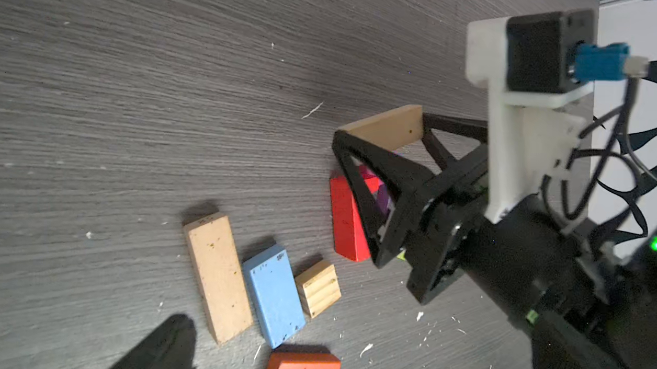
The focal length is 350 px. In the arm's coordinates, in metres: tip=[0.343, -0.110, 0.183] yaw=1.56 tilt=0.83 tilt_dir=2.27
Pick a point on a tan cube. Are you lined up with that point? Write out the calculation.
Tan cube: pixel (316, 283)
Spot straight below the gripper: (190, 232)
Error right in the picture ≈ 0.093 m
Error up in the picture ≈ -0.050 m
Picture right, in the arm's axes = (cos(yaw), sin(yaw)) = (cos(1.56), sin(1.56)) = (0.011, 1.000)
Picture up, in the arm's axes = (-sin(yaw), cos(yaw)) = (-1.000, 0.011)
Move = error right × picture right + error up × picture up = 0.093 × (0.011, 1.000) + (-0.050) × (-1.000, 0.011) = (0.051, 0.092) m
Target = tip + move = (0.343, -0.110) + (0.051, 0.092) = (0.394, -0.018) m
Distance to move = √(0.051² + 0.092²) = 0.105 m
Lined up (within 0.02 m)? 0.105 ≥ 0.02, so no
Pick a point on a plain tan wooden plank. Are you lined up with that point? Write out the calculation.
Plain tan wooden plank: pixel (208, 232)
Spot straight below the gripper: (190, 232)
Error right in the picture ≈ 0.010 m
Error up in the picture ≈ -0.002 m
Picture right, in the arm's axes = (cos(yaw), sin(yaw)) = (cos(1.56), sin(1.56)) = (0.011, 1.000)
Picture up, in the arm's axes = (-sin(yaw), cos(yaw)) = (-1.000, 0.011)
Move = error right × picture right + error up × picture up = 0.010 × (0.011, 1.000) + (-0.002) × (-1.000, 0.011) = (0.002, 0.010) m
Target = tip + move = (0.343, -0.110) + (0.002, 0.010) = (0.345, -0.100) m
Distance to move = √(0.002² + 0.010²) = 0.010 m
Lined up (within 0.02 m)? 0.010 < 0.02, so yes
